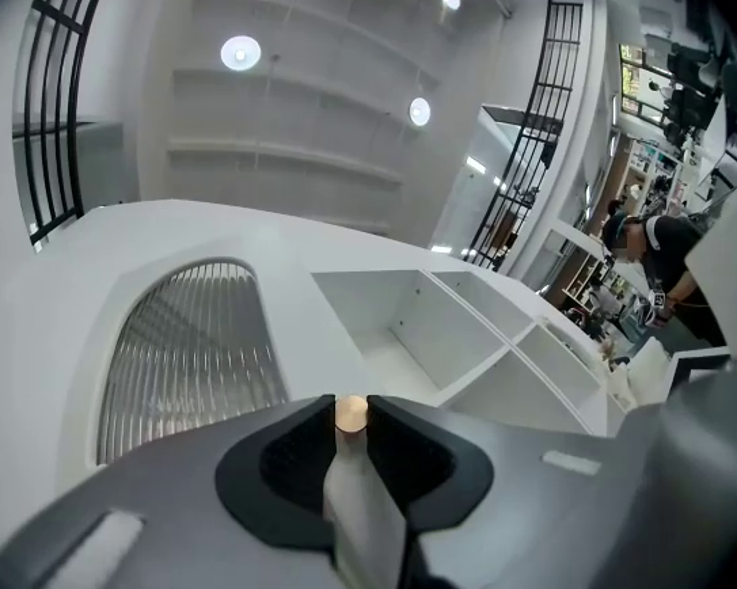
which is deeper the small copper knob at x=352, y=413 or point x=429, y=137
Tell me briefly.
Point x=429, y=137, by depth.
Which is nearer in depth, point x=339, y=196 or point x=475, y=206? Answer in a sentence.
Point x=339, y=196 is closer.
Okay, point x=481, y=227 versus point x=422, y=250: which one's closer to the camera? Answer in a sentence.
It's point x=422, y=250.
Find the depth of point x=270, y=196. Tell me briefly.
Estimated at 351 centimetres.
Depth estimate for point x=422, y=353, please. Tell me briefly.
Roughly 60 centimetres from the viewpoint.
